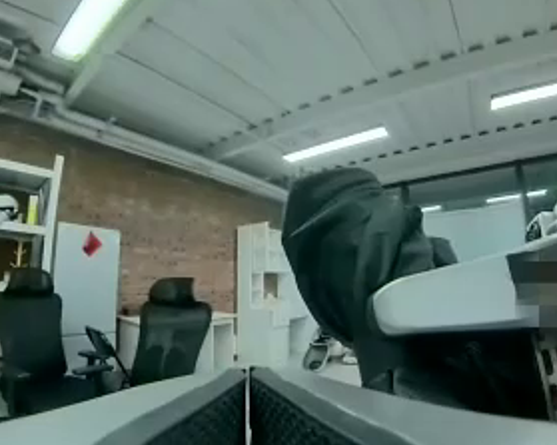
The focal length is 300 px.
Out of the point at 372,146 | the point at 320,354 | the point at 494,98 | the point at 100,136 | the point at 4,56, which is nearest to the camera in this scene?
the point at 4,56

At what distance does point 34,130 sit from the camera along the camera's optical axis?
223.7cm

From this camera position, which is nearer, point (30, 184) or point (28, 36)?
point (28, 36)

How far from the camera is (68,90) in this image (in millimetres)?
2139

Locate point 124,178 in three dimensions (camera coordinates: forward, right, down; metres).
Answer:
(3.003, -1.663, -0.479)

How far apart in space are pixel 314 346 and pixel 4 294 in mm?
3422

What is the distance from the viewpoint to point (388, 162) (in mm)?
4517

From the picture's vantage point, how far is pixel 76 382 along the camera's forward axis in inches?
59.86

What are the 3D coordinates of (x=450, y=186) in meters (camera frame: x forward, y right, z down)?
(4.313, 2.617, -0.536)

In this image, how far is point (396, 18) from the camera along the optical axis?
189.8 centimetres

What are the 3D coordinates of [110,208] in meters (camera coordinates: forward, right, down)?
(2.838, -1.730, -0.142)

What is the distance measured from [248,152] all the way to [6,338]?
138.05 inches

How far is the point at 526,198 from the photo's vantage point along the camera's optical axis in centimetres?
362.6

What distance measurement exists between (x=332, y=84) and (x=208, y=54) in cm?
119.0

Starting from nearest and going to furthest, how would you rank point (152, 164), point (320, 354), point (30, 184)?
point (30, 184) → point (152, 164) → point (320, 354)

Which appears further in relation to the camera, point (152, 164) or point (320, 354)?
point (320, 354)

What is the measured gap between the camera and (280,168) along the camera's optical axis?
481.3 centimetres

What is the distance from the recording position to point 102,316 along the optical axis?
208.3cm

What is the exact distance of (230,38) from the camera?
208.1 centimetres

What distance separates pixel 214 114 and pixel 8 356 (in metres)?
2.88

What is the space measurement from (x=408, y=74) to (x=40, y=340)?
3506 millimetres

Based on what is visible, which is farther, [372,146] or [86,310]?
[372,146]

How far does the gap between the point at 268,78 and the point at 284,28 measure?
0.62 m
